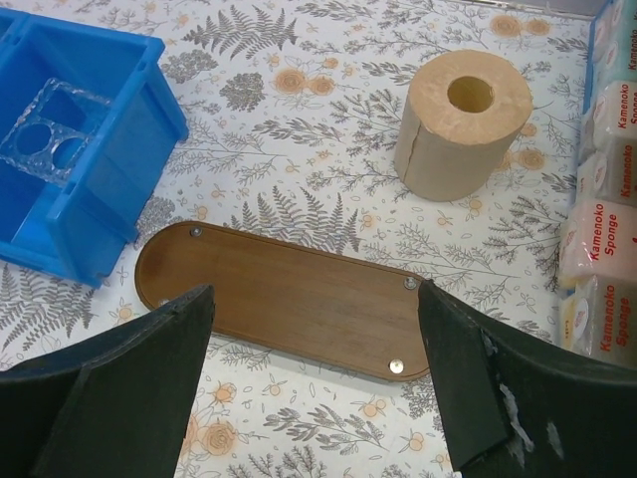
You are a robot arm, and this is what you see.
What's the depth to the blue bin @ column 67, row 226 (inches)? It's about 12.8 inches away.
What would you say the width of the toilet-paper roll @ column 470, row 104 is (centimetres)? Best guess: 10.0 centimetres.
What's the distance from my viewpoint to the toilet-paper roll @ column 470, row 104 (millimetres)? Depth: 361 millimetres.
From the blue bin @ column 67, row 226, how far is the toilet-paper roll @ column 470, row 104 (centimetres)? About 37.2 centimetres, straight-line.
